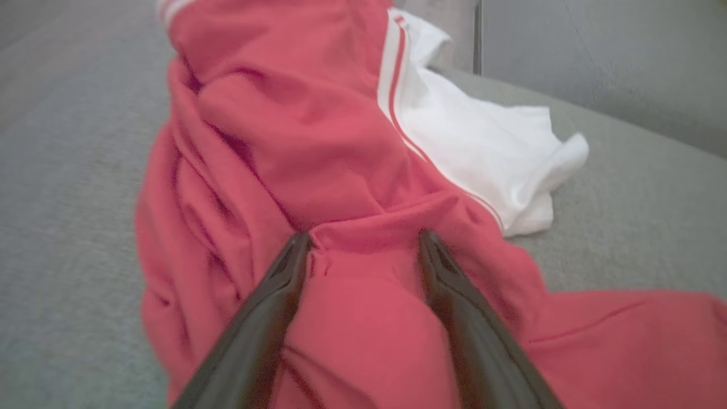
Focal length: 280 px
Q1. Relative to the camera, is the surface at x=514, y=359 nearer than the surface at x=444, y=261? Answer in JSON.
A1. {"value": true}

Q2. What's the camera's distance to the surface at x=362, y=175, in m? Answer in JSON.
A2. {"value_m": 0.110}

Q3. Looking at this photo, what's the depth of the surface at x=103, y=382, in m? Answer in JSON.
A3. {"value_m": 0.090}

Q4. Checking: how far is the surface at x=293, y=284 from my camera right now, in m? Answer in JSON.
A4. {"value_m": 0.083}

Q5. I want to know how far the surface at x=644, y=227 is from the camera. Report lengths in m. Answer in JSON.
A5. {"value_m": 0.162}

Q6. Tell me the distance from the viewpoint to the surface at x=326, y=124. Report lengths in m. Answer in JSON.
A6. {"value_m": 0.105}

